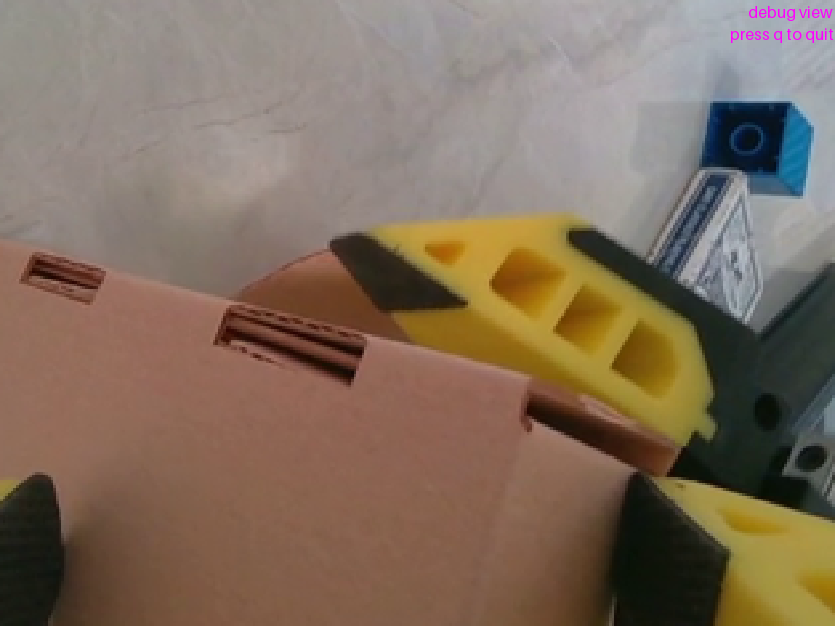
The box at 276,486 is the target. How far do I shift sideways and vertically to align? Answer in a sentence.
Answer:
The lateral and vertical move bringing the gripper in line with the box at 276,486 is 0.2 inches to the left and 0.4 inches up.
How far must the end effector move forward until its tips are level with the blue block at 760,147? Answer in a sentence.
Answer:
The gripper's remaining advance to be level with the blue block at 760,147 is 9.8 inches.
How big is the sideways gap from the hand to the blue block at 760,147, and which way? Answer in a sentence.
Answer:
Measured sideways from the fingers, the position of the blue block at 760,147 is 7.1 inches to the right.
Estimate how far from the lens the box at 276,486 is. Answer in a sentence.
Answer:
From the lens, the box at 276,486 is about 3.4 inches away.
